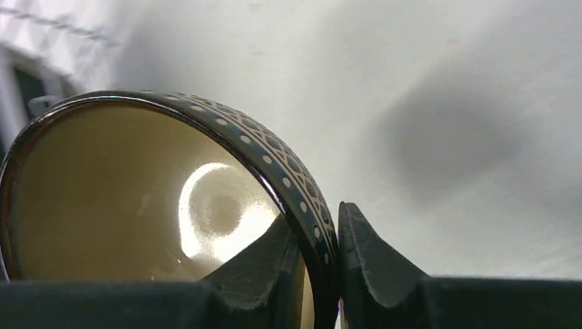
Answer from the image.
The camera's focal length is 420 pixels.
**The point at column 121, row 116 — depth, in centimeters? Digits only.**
13.6

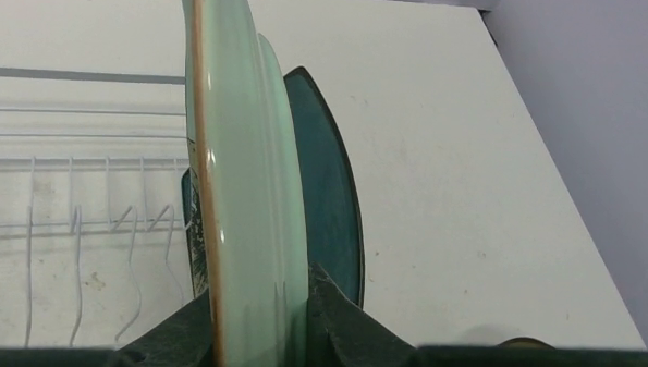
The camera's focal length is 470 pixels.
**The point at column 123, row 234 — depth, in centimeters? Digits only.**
39.8

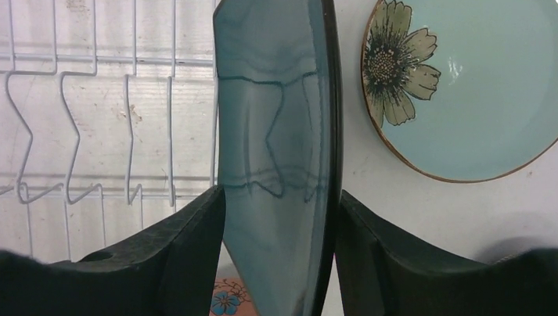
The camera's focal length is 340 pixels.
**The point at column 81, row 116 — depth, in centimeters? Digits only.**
28.8

